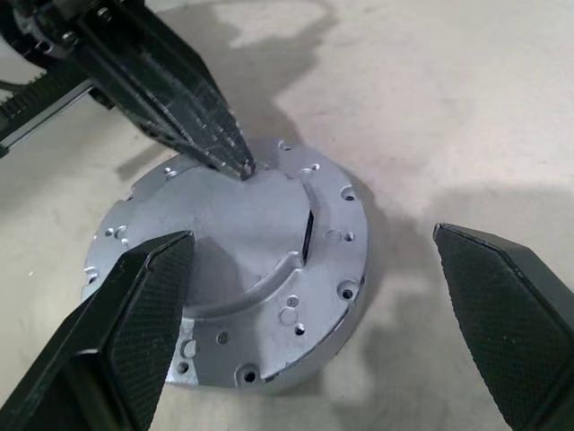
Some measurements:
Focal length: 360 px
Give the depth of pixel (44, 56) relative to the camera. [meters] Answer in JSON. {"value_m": 0.123}
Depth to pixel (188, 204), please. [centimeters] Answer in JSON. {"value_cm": 12.0}
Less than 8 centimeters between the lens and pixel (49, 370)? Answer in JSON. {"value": true}
